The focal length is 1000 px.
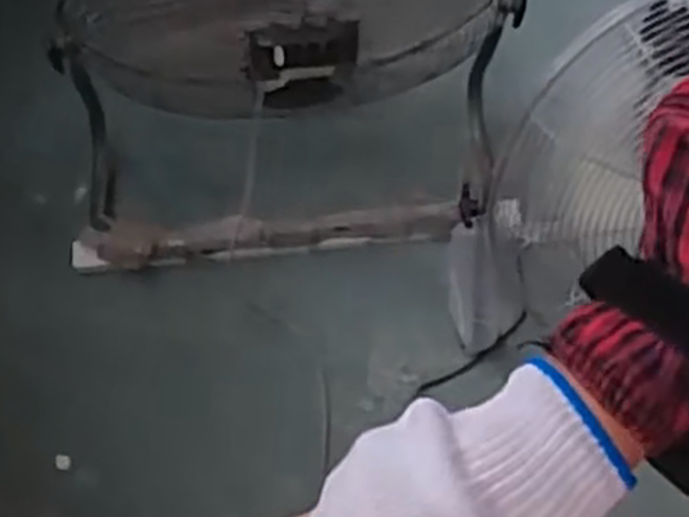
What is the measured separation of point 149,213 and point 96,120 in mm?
194

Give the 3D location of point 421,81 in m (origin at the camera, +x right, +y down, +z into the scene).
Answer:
(0.103, -0.245, 1.405)

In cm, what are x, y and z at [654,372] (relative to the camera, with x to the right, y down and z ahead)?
(10.6, 4.0, 34.8)

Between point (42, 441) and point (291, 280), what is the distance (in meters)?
0.393

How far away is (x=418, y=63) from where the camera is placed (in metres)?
1.373

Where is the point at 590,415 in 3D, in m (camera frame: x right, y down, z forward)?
(0.086, 0.056, 0.356)

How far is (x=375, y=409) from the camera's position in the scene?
1343 millimetres

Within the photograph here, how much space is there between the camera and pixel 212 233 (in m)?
1.381

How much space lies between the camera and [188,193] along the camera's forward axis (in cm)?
152.1

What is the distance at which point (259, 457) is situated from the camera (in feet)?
4.295

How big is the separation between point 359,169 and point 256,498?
1.796 ft

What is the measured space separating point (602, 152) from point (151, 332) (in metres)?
0.640

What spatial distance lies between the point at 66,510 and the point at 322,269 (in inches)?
18.36

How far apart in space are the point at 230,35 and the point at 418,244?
1.593 ft

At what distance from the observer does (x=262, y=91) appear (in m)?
1.198

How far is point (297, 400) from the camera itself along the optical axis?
134.0 centimetres

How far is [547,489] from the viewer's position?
13.79 inches

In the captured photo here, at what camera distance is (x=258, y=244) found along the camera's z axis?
4.624 ft
